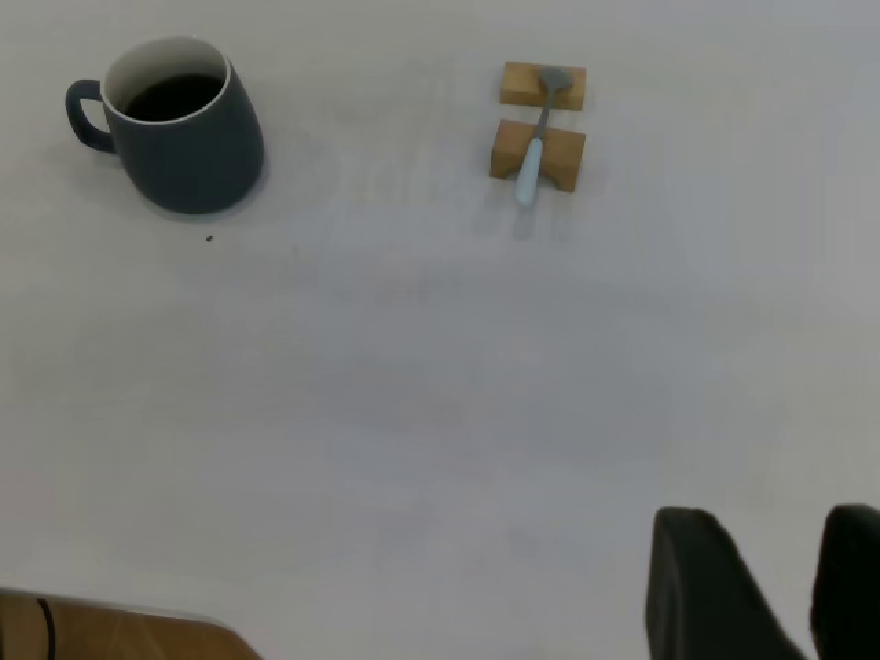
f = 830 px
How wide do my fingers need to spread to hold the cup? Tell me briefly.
Looks like 9.3 centimetres.

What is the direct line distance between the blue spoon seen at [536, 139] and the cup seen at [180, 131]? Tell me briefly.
The distance is about 22.7 centimetres.

